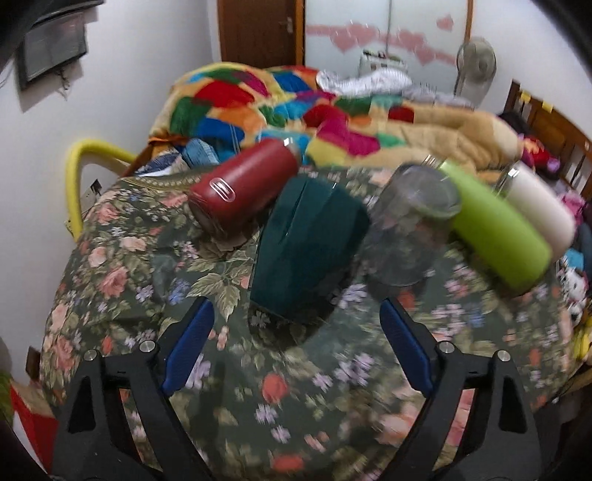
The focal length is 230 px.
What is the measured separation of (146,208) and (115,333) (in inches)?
10.34

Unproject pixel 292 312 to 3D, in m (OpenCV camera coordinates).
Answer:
(-0.003, 0.047, 0.138)

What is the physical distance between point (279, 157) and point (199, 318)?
16.8cm

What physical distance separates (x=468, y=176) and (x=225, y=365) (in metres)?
0.280

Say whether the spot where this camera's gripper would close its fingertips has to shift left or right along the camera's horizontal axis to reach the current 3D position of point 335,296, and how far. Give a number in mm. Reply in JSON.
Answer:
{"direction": "right", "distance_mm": 31}

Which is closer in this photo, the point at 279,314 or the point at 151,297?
the point at 279,314

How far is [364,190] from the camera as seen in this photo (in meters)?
0.248

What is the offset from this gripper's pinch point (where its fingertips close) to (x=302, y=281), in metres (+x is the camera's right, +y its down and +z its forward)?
(0.003, -0.009, 0.003)

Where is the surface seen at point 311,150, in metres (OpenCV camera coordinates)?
(0.030, -0.183, 0.447)

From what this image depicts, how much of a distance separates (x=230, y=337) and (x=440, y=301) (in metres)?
0.178

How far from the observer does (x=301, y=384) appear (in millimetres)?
136

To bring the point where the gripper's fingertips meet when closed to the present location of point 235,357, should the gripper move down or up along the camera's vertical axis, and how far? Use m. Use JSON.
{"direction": "down", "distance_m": 0.054}

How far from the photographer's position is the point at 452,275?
180 mm

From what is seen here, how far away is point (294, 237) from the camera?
13.5 centimetres

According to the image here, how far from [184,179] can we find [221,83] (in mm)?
336

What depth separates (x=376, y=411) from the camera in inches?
4.67

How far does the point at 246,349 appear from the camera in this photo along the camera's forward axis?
152 millimetres

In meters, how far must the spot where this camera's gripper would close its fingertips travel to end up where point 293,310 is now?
0.013

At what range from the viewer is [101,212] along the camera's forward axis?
290 millimetres

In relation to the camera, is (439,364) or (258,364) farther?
(258,364)

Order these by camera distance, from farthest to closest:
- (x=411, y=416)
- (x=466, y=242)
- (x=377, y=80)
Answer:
1. (x=377, y=80)
2. (x=466, y=242)
3. (x=411, y=416)

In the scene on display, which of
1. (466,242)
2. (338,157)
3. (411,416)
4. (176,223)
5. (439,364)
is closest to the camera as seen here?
(439,364)

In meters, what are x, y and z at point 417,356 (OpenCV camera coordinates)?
(0.045, 0.044, 0.067)

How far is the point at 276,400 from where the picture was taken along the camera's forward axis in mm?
129

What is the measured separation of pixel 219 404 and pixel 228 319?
7.0 cm

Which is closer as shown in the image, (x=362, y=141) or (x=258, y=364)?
(x=258, y=364)

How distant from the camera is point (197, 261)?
200mm
